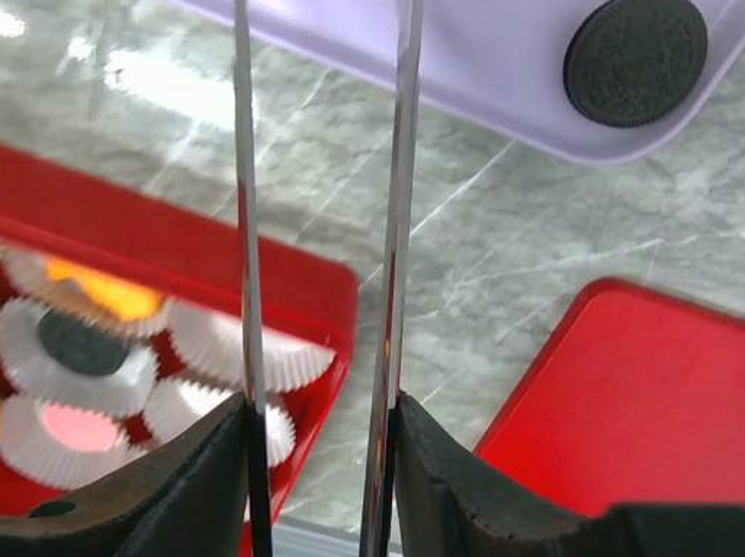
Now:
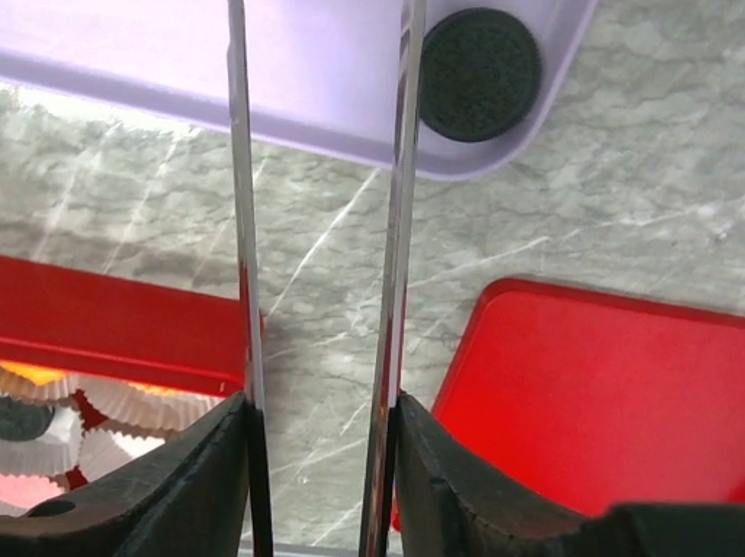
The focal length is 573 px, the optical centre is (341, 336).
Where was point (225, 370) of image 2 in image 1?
[331, 324]
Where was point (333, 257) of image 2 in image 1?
[443, 231]
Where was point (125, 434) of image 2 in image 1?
[199, 385]
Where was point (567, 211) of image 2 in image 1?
[688, 215]
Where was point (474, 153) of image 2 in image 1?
[613, 140]
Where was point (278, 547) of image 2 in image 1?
[314, 529]
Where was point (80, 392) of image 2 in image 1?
[165, 333]
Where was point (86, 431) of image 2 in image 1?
[160, 376]
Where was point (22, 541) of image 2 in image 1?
on the gripper
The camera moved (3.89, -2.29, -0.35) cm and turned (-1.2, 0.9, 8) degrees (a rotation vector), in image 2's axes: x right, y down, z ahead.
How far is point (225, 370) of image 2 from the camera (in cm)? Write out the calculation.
Same point in image 1: (331, 324)
Lens distortion: small
With the camera's turn undone = (331, 324) rotated by (1.2, -0.9, -8) degrees = (320, 314)
Disparity in x = 320 - 225 = 95 px
Pixels from centre = 320 - 341 = -21 px
Depth = (focal length * move right - pixels from centre * move ahead) / disparity = (573 * 3.89 - (-21) * (-0.35)) / 95 = (2228.97 - 7.35) / 95 = 2221.62 / 95 = 23.4 cm
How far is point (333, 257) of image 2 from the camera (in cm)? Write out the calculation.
Same point in image 1: (443, 231)
Lens distortion: small
With the camera's turn undone = (443, 231) rotated by (1.2, -0.9, -8) degrees = (418, 206)
Disparity in x = 418 - 333 = 85 px
Pixels from centre = 418 - 341 = 77 px
Depth = (focal length * move right - pixels from centre * move ahead) / disparity = (573 * 3.89 - 77 * (-0.35)) / 85 = (2228.97 - (-26.95)) / 85 = 2255.92 / 85 = 26.5 cm
